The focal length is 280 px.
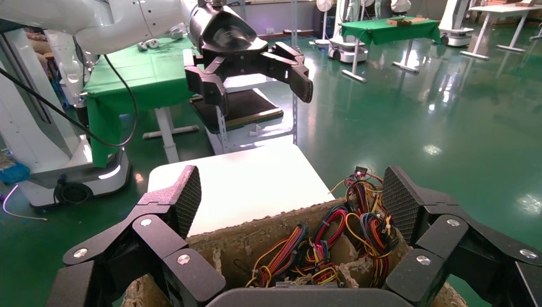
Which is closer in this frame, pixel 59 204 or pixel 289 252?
pixel 289 252

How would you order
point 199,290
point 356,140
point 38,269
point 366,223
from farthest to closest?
point 356,140
point 38,269
point 366,223
point 199,290

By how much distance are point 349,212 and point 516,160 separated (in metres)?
2.225

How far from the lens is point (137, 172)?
220.4cm

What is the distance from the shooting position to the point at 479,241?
93 mm

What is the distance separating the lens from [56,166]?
69.64 inches

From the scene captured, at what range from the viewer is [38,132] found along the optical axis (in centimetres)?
163.4

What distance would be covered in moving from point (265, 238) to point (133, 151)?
2362mm

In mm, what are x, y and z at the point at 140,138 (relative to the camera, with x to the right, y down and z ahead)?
(-1263, -173, 2659)

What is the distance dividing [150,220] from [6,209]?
2.559 m

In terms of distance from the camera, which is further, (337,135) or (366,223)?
(337,135)

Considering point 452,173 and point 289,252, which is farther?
point 452,173

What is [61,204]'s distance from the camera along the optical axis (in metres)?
1.923

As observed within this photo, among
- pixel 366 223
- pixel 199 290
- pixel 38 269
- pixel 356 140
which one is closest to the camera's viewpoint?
pixel 199 290

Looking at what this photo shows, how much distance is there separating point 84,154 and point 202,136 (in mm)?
988

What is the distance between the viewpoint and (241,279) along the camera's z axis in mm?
484

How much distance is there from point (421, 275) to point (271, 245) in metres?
0.413

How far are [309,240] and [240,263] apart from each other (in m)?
0.121

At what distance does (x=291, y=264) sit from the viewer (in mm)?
452

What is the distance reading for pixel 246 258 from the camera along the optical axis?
0.466 m

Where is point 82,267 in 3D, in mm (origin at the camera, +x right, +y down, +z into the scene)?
(-55, 32, 79)

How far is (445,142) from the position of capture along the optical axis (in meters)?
2.237

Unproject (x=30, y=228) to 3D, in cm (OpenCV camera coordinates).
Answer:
(-153.1, 45.6, 174.7)
